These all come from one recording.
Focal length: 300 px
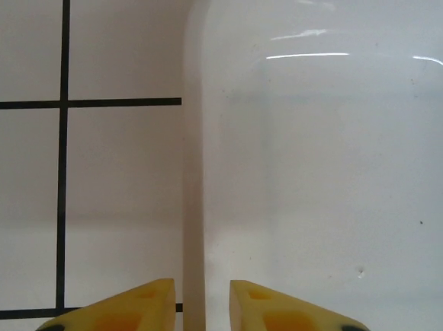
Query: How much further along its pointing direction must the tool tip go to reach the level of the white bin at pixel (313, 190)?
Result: 6.0 cm
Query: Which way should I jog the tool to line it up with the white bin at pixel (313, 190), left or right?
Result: Right
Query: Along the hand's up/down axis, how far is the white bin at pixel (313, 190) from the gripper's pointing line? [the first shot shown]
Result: 0.5 cm up
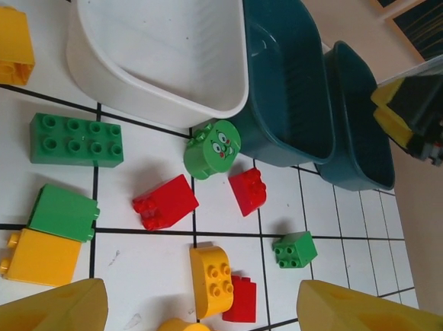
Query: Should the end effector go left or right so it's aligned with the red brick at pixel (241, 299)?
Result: Right
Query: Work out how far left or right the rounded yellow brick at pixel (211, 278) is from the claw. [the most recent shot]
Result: 1.0 cm right
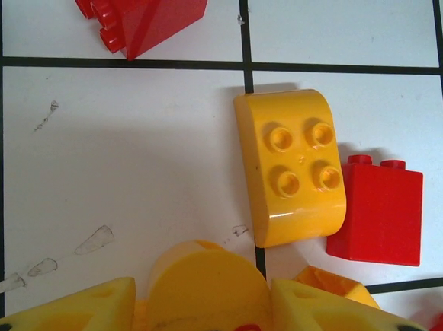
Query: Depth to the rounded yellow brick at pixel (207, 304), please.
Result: 8.9 cm
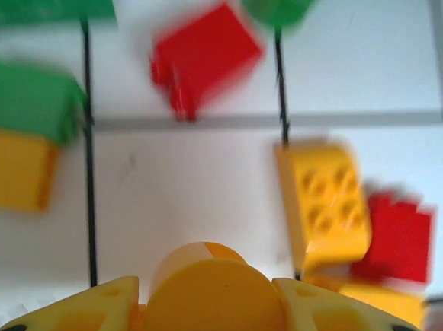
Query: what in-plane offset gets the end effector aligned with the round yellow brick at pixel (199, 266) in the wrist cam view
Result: 0.1 cm left, 2.2 cm up
